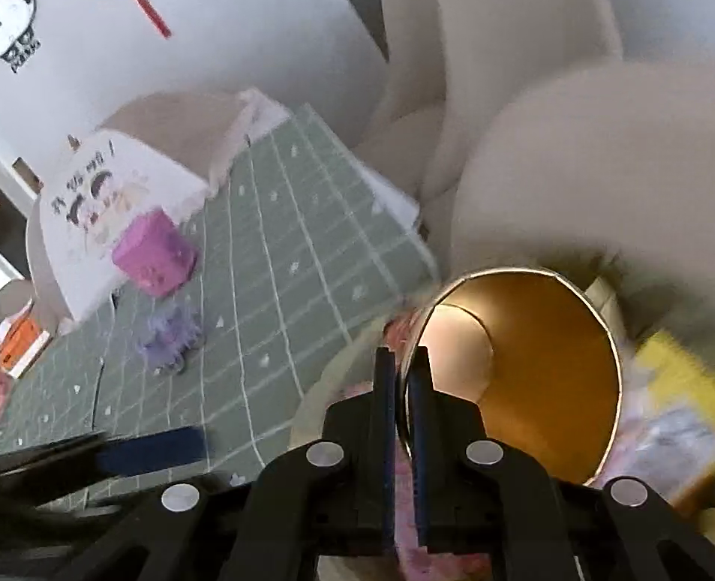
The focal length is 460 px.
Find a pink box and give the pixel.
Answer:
[154,251]

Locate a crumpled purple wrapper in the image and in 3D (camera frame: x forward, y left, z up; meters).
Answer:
[171,336], at (0.445, 0.189, -0.049)

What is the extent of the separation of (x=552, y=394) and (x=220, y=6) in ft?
7.645

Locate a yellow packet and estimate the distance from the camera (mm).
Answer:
(689, 419), 154 mm

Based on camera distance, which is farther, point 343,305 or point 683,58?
point 343,305

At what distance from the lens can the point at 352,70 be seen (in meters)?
2.249

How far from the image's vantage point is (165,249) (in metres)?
0.557

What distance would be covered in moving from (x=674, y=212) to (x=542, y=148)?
0.275 ft

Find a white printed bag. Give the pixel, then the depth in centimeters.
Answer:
(96, 209), 75.4 centimeters

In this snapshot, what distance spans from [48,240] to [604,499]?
3.076 ft

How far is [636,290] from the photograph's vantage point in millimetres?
217

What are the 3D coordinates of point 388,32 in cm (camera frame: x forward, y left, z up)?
(124.2, -8.2, 76.9)

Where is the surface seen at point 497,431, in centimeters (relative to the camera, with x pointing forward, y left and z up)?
(16.0, -5.0, -5.3)

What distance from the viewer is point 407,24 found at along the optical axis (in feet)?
3.641

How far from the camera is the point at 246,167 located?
0.756 m

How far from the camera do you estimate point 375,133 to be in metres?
1.429

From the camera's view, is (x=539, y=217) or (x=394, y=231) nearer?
(x=539, y=217)

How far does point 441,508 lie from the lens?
0.073 meters

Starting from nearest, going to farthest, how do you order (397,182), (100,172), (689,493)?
(689,493) → (100,172) → (397,182)

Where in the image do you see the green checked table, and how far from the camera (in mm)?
[276, 269], 473 mm

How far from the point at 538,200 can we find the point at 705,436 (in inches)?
6.33

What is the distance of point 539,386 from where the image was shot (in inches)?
6.02
